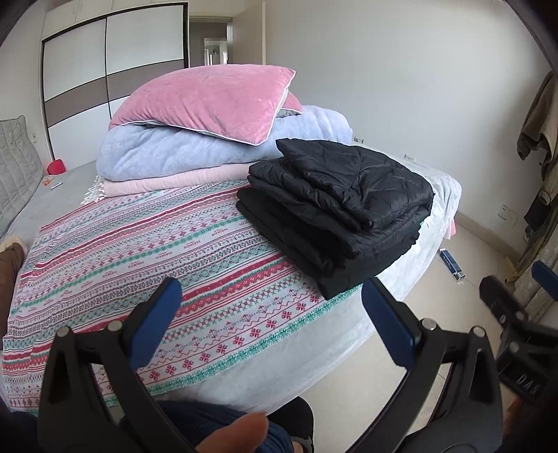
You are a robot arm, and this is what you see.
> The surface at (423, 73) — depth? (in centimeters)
92.7
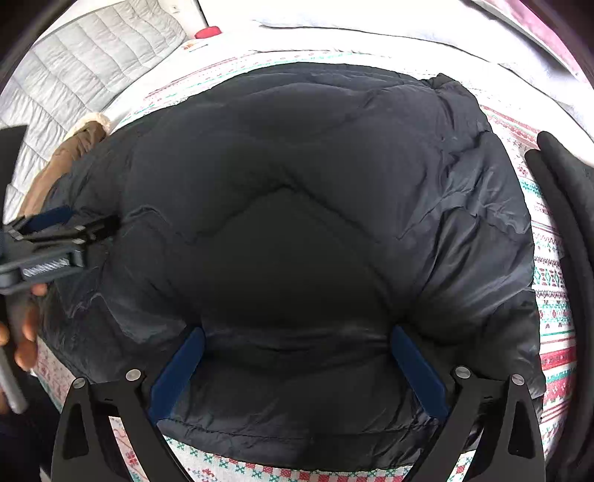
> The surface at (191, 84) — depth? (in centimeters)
37.9
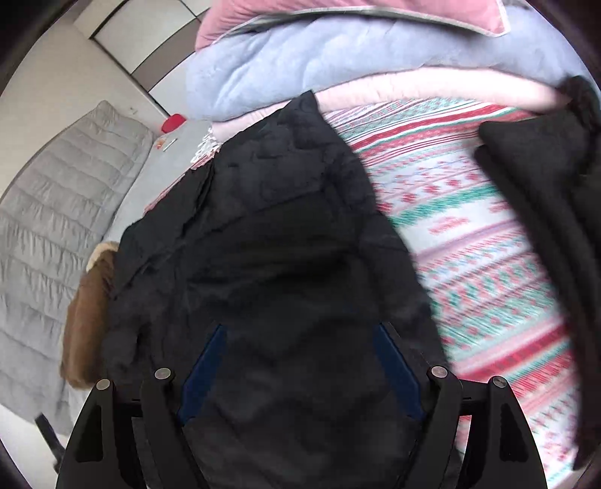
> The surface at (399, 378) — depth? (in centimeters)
7.9
